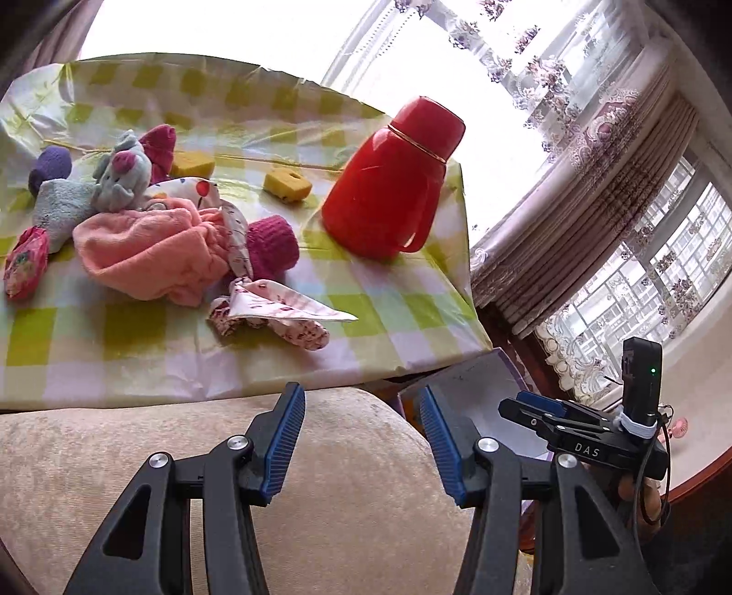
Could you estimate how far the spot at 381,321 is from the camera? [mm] Approx. 320 millimetres.
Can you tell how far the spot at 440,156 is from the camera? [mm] Approx. 301 millimetres.
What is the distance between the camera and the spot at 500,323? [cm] Approx. 186.1 centimetres.
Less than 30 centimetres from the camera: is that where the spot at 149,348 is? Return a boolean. True
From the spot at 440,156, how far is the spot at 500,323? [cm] Approx. 182.4 centimetres.
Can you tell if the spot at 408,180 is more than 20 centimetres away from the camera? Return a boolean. True
